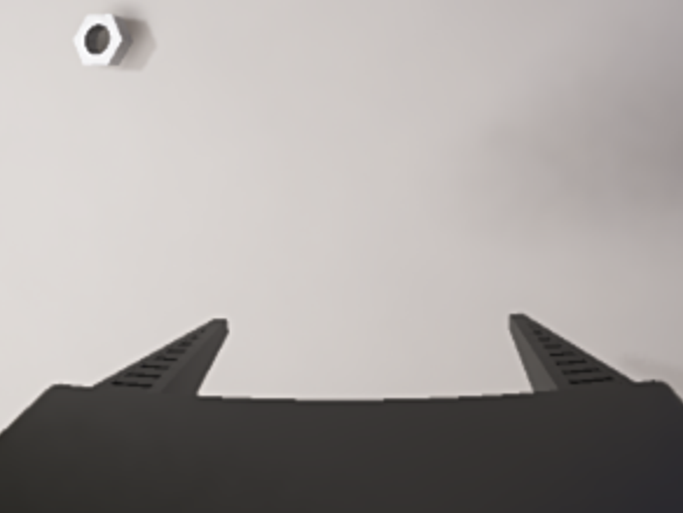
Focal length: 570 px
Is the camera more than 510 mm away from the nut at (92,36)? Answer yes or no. No.
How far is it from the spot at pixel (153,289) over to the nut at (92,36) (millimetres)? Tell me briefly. About 140 mm apart.
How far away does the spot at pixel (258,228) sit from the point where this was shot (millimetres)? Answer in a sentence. The camera is 289 mm from the spot at pixel (258,228).
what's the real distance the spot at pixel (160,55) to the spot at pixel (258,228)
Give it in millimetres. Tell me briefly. Just about 104 mm.
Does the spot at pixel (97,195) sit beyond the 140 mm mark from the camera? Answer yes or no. Yes.
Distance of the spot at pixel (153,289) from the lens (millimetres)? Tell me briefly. 305 mm.
